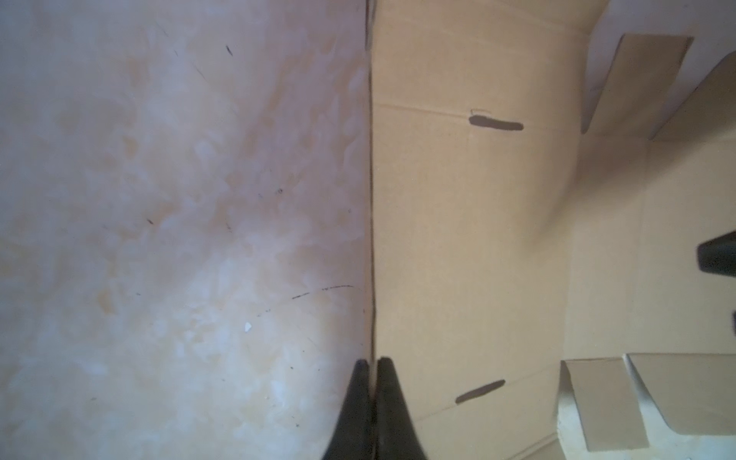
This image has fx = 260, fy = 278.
1. In three-dimensional space, how far apart are the spot at pixel column 483, row 16 and the spot at pixel column 476, row 139? No need to be exact. Tell me briefly.
Roughly 2 in.
2. does the spot at pixel column 483, row 16 sit closer to the lens than the spot at pixel column 331, row 158 does
Return a boolean.
True
3. What's the depth to the spot at pixel column 469, row 427? No need to be exact. Tell me briefly.
I'd estimate 7 in.
4. Nearer to camera: the spot at pixel column 280, row 117, or the spot at pixel column 476, row 139? Tell me briefly.
That would be the spot at pixel column 476, row 139.
5. Quick one: depth of the spot at pixel column 478, row 211? No need to be exact. Tell me briefly.
6 in.
